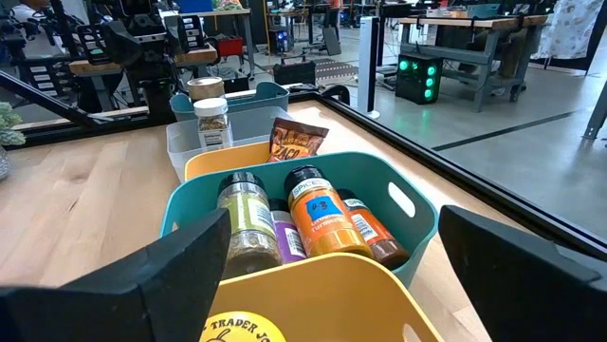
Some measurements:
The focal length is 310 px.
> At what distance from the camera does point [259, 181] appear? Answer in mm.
289
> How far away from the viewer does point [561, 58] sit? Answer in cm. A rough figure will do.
488
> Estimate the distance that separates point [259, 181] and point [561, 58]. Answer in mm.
6486
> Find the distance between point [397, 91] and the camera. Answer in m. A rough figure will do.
4.19
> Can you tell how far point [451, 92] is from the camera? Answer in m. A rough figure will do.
4.11
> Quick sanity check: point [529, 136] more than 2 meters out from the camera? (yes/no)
yes
